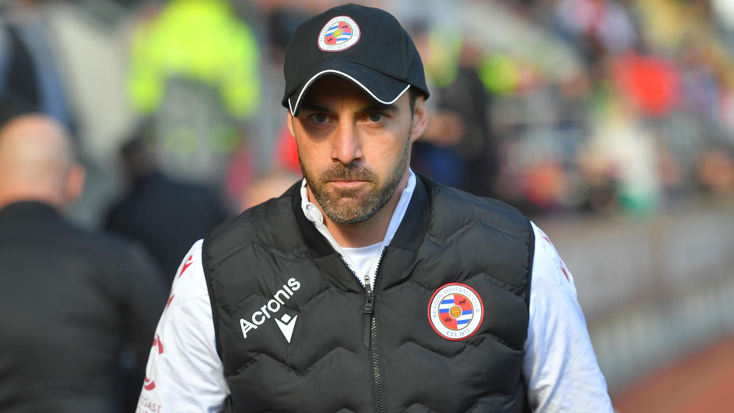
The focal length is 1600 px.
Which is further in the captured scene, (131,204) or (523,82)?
(523,82)

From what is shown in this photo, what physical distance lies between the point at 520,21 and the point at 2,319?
845 inches

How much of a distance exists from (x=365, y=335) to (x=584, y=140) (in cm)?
2242

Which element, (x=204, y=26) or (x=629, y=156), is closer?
(x=204, y=26)

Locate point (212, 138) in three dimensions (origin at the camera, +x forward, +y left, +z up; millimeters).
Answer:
(14477, 1403, 617)

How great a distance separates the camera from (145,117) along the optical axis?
13437 millimetres

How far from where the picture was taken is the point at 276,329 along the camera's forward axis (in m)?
4.08

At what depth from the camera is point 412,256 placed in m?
4.23

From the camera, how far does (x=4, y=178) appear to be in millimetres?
6582

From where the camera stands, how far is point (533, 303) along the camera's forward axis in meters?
4.17

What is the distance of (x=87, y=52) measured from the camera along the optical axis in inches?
517

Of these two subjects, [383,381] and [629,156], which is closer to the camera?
[383,381]

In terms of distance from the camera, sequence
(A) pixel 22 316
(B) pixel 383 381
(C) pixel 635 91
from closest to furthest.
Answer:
1. (B) pixel 383 381
2. (A) pixel 22 316
3. (C) pixel 635 91

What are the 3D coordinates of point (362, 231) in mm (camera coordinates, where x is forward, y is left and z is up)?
(4379, 11, -67)

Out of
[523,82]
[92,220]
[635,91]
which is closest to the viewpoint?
[92,220]

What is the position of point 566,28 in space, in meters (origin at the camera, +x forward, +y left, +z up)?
(28.33, -3.54, 3.16)

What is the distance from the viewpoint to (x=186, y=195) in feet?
35.4

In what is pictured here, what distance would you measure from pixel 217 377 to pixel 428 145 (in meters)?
8.46

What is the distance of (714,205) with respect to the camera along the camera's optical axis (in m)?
25.1

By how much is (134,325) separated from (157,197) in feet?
14.4

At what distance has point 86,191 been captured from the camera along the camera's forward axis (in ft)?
42.6

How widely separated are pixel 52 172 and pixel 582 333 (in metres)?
3.11

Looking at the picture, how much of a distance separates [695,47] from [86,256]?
37081mm
